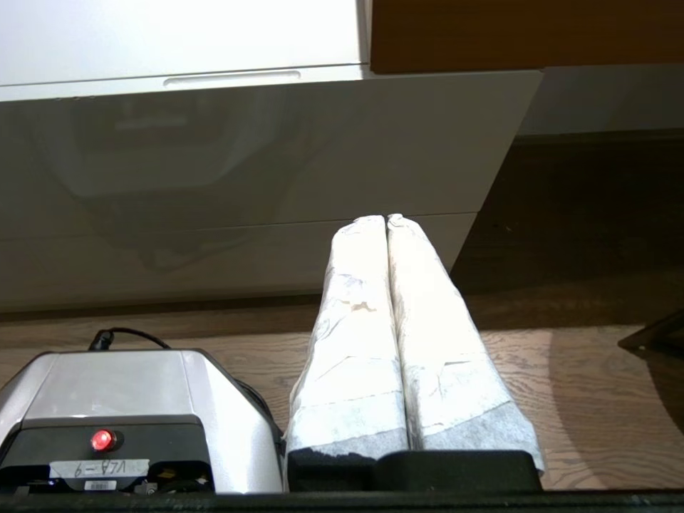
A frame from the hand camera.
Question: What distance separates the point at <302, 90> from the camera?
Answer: 41.8 cm.

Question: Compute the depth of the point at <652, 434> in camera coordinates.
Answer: 81.0 cm.

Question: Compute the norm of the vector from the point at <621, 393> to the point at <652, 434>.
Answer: 8.2 cm.

